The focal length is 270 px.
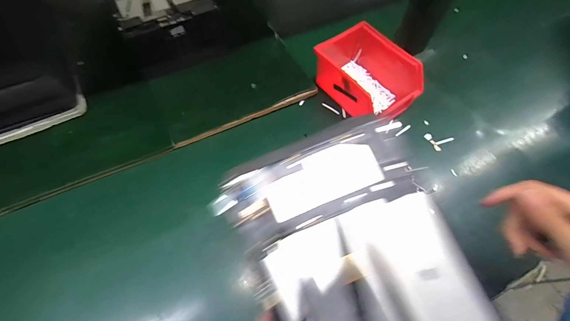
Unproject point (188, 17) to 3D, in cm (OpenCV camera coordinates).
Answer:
(-15.0, -22.3, 41.9)

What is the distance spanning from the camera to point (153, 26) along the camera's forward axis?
40.8 centimetres

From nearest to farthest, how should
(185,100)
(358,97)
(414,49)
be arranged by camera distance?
(358,97)
(185,100)
(414,49)

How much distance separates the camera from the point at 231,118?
0.410 m

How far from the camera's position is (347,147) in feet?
0.747

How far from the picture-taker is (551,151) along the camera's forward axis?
1.604 ft

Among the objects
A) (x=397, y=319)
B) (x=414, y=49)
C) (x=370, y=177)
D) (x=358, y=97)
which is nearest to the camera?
(x=397, y=319)

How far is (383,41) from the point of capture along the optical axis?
16.20 inches

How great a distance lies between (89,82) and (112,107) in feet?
0.252

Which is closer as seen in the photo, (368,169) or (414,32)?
(368,169)

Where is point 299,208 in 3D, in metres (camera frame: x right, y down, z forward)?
(0.012, 0.039, 0.216)

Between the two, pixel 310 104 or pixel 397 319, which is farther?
pixel 310 104

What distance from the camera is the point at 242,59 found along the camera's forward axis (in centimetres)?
47.1

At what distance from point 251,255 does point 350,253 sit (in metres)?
0.074

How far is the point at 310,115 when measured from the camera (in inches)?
17.32

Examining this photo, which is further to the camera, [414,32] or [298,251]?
[414,32]

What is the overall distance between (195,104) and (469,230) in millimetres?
447

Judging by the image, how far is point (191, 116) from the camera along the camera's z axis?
0.409 metres

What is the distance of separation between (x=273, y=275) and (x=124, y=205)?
1.128 feet

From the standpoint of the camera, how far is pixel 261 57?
47.1cm

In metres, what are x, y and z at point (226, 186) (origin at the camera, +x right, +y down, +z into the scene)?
(-0.047, 0.021, 0.217)

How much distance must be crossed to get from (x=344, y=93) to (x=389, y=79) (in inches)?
3.96

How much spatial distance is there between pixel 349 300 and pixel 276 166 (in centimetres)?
11.3
